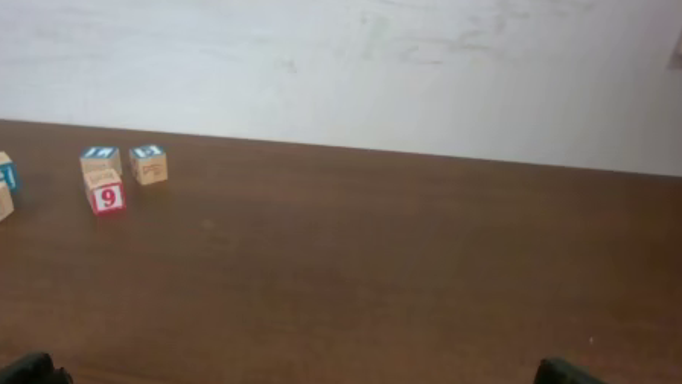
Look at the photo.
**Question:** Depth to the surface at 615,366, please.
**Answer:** About 34 cm.

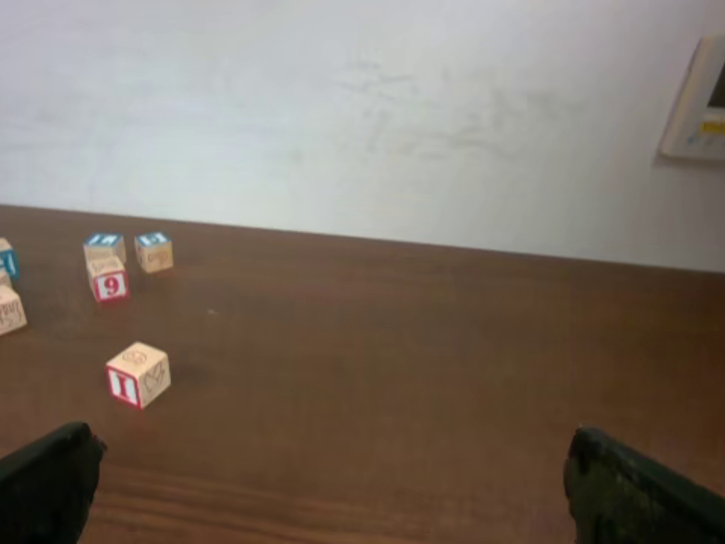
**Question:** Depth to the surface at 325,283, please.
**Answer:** About 52 cm.

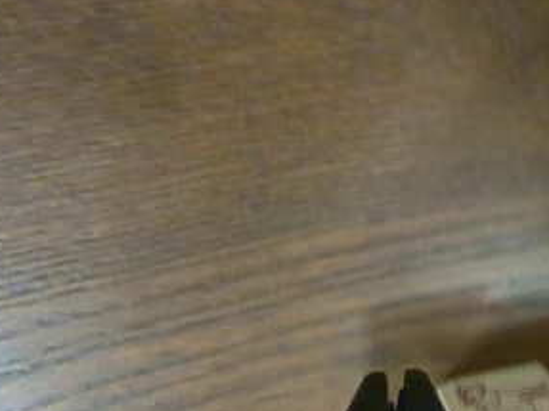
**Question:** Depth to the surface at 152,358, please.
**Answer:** About 15 cm.

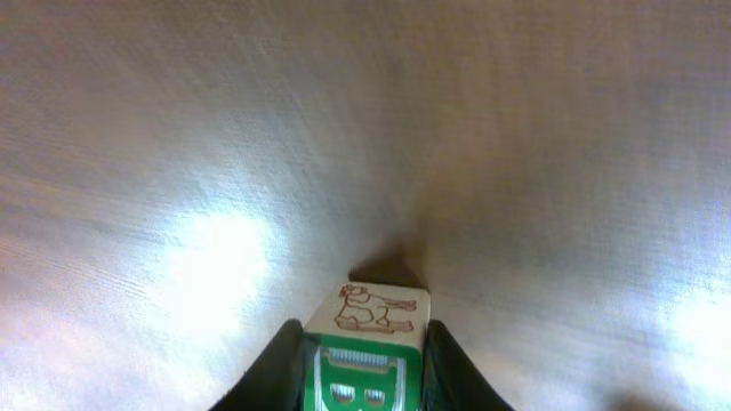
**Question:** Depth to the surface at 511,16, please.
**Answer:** About 8 cm.

